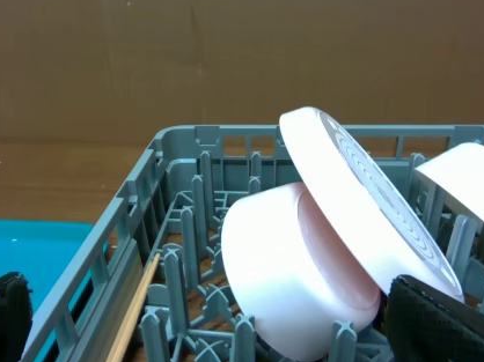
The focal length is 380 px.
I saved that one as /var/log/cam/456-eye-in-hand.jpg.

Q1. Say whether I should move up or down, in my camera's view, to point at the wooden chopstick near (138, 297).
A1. down

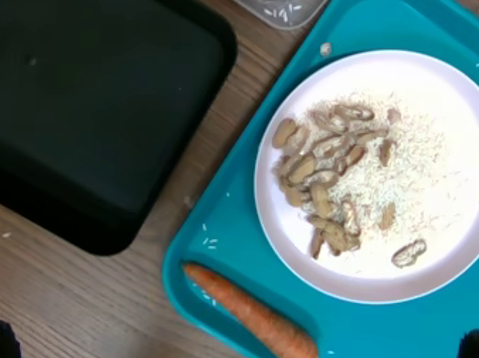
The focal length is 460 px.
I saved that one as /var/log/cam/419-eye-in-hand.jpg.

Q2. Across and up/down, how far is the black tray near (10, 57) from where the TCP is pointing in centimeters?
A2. 16.9 to the left, then 0.9 up

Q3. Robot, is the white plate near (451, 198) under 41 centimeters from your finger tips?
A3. Yes

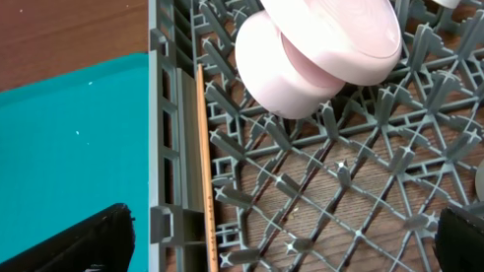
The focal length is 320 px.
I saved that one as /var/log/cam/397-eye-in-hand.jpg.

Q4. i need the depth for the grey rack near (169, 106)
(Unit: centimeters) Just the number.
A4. 33.2

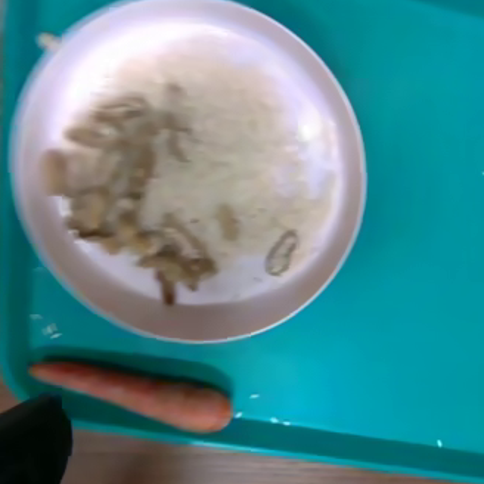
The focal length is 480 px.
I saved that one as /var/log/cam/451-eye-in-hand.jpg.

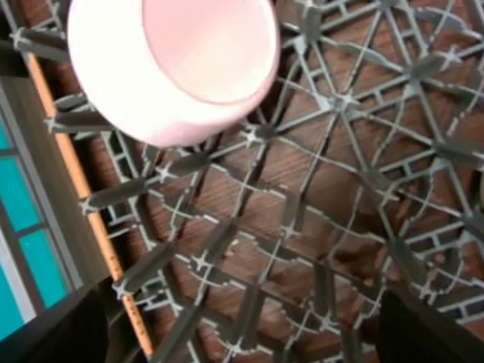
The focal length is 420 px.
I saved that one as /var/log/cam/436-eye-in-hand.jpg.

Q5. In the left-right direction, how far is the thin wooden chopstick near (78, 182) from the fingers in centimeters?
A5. 12.4 to the left

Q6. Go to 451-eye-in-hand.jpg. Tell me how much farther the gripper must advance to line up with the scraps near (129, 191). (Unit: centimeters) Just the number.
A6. 18.0

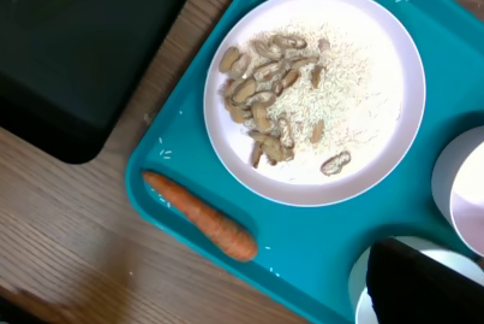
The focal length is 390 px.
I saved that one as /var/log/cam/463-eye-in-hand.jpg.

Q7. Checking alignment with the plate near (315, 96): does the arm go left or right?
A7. right

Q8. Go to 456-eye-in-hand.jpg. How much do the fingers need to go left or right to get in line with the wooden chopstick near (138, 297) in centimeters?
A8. 5.7 to the left

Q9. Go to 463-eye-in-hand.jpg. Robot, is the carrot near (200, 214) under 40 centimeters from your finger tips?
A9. Yes

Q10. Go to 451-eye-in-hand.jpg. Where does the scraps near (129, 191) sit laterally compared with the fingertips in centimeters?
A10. 9.4 to the left

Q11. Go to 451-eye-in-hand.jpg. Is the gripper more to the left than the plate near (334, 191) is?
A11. Yes

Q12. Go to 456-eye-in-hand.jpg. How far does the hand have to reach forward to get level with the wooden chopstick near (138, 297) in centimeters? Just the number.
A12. 15.9

